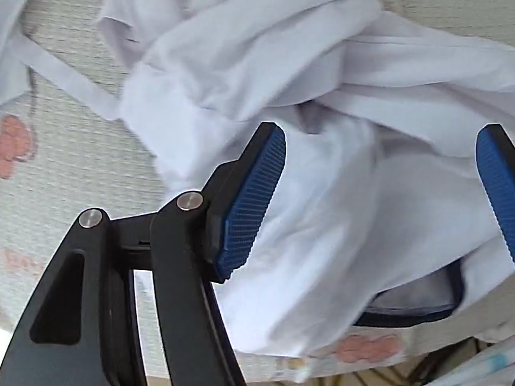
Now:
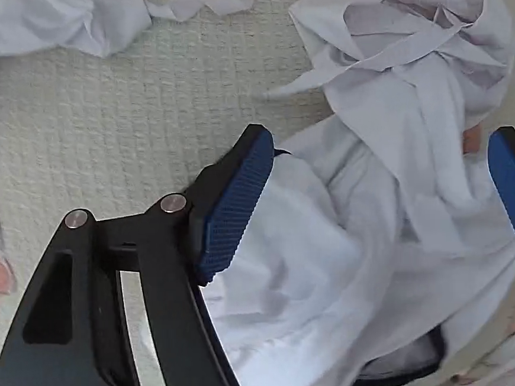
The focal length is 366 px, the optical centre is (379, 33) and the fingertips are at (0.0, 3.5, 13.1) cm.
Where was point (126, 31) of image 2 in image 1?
out of view
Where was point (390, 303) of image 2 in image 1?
[393, 229]
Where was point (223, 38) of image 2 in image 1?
out of view
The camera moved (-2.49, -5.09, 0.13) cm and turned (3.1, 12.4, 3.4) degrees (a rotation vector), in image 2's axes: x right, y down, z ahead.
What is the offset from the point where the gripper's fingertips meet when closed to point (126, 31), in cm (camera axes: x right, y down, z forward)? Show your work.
Match in image 1: out of view, so can't triangulate
Estimated depth ≈ 17.6 cm
Right of the camera ≈ -14.7 cm
Down from the camera ≈ -0.1 cm
From the fingertips = (right, down, depth) − fingertips = (-14.7, -0.1, 17.6) − (0.0, 3.5, 13.1) = (-14.7, -3.6, 4.5) cm
If I closed now, would that point be between the fingertips? no
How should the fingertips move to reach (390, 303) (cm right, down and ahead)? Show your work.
Match in image 1: (393, 229)
Lens distortion: too large to triangulate
Estimated depth ≈ 18.3 cm
Right of the camera ≈ 0.7 cm
Down from the camera ≈ 16.9 cm
From the fingertips = (right, down, depth) − fingertips = (0.7, 16.9, 18.3) − (0.0, 3.5, 13.1) = (0.7, 13.4, 5.2) cm
If I closed now, would that point be between the fingertips? no
